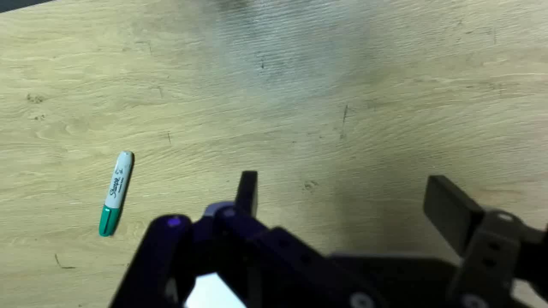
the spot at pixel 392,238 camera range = 0.43 meters
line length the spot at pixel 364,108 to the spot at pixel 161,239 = 0.34 meters
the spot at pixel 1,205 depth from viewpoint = 0.50 meters
